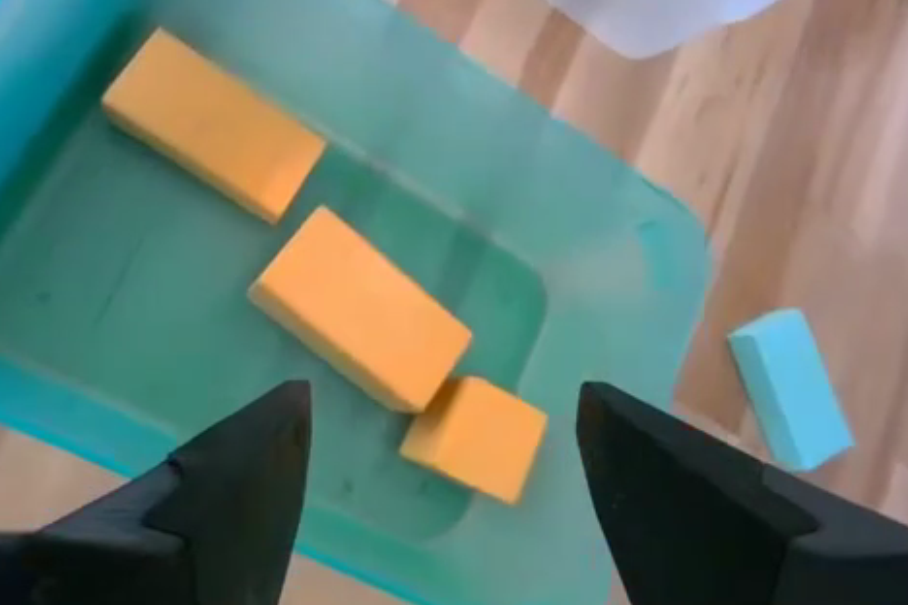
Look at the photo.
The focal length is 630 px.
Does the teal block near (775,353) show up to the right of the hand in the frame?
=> yes
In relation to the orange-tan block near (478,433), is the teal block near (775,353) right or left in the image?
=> right
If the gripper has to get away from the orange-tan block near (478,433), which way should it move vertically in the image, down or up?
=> up
